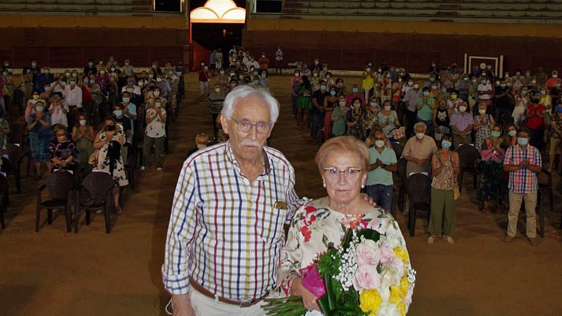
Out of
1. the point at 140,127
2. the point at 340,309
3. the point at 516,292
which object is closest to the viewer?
the point at 340,309

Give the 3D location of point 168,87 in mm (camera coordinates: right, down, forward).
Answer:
(-3708, -2328, 24266)

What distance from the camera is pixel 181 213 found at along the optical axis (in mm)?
4359

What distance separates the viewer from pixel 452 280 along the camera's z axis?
10.7m

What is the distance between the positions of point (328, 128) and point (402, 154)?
6.05 m

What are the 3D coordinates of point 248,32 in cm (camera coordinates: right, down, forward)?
(-204, -787, 4622)

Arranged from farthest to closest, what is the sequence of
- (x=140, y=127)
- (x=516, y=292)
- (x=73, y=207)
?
1. (x=140, y=127)
2. (x=73, y=207)
3. (x=516, y=292)

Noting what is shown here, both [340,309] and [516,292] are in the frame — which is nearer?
[340,309]

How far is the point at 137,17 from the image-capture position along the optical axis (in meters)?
46.3

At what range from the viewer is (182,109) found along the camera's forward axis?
28609mm

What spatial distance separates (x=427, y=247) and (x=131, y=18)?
37.5 metres

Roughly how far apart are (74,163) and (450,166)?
272 inches

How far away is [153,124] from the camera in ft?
57.9

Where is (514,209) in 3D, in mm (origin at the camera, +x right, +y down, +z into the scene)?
(3943, 868, 12422)

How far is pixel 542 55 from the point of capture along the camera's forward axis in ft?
137

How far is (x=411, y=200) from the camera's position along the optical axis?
1291cm

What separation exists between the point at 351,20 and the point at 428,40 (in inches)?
194

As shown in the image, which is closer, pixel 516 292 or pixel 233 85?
pixel 516 292

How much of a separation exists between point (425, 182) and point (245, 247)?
914cm

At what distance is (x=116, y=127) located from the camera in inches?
570

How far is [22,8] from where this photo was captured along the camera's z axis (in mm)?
45469

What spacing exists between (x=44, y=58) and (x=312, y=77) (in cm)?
2279

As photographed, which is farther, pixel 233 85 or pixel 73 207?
pixel 233 85
